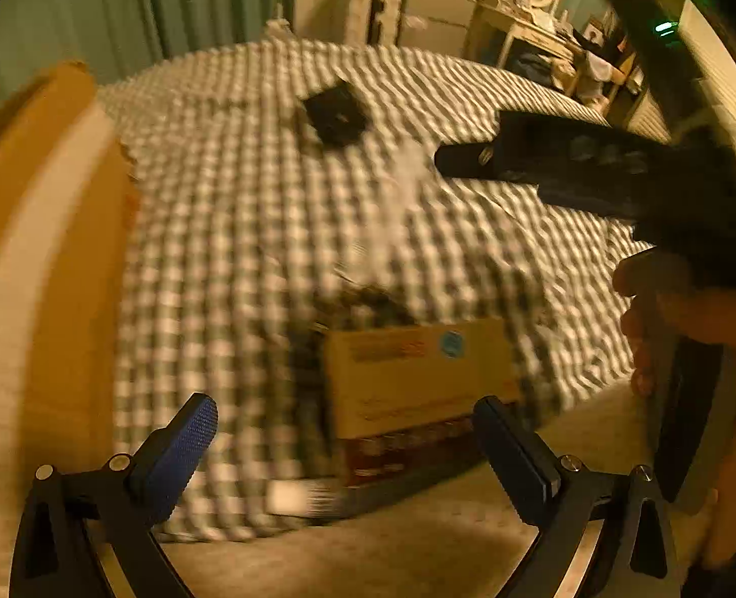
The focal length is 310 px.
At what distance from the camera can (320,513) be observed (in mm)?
136

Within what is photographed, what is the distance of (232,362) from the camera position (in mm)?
166

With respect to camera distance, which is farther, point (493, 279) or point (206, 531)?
point (493, 279)

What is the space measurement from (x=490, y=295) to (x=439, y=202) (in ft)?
0.288

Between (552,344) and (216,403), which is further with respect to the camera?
(552,344)

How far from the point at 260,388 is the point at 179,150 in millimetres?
243

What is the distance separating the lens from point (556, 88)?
1.082m

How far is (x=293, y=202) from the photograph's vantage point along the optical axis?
22.5 centimetres

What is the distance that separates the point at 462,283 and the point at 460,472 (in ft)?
0.417

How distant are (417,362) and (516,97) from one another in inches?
18.40

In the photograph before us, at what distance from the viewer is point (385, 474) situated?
0.140 meters

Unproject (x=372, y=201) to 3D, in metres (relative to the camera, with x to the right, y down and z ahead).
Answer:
(0.004, -0.076, 0.234)

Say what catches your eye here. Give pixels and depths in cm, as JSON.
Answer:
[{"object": "small cardboard box", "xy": [422, 372], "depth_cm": 15.1}]

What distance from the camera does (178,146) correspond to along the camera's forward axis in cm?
23.9

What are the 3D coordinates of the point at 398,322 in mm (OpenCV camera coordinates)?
(20, 15, 198)

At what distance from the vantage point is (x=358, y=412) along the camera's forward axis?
13.8cm

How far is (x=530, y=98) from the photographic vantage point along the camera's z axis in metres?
0.389

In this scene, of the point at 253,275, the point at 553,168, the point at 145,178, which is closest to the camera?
the point at 553,168
